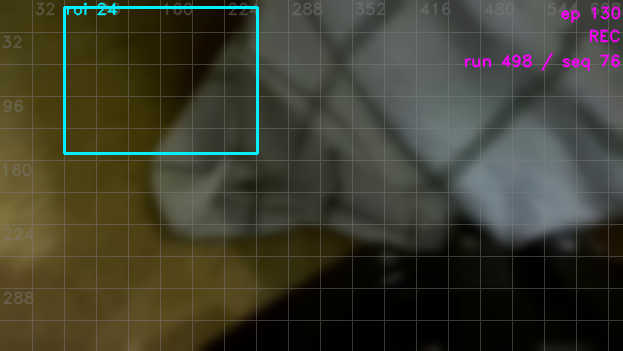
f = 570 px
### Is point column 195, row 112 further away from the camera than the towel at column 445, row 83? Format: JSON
{"value": true}

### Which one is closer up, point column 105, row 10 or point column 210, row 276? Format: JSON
{"value": "point column 105, row 10"}

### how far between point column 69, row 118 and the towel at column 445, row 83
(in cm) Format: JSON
{"value_cm": 12.8}

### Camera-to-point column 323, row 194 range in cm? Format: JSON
{"value_cm": 23.9}

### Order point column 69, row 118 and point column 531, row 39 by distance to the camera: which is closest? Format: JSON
{"value": "point column 531, row 39"}

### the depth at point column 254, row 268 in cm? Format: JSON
{"value_cm": 24.3}

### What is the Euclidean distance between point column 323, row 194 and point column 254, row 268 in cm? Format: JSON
{"value_cm": 4.2}

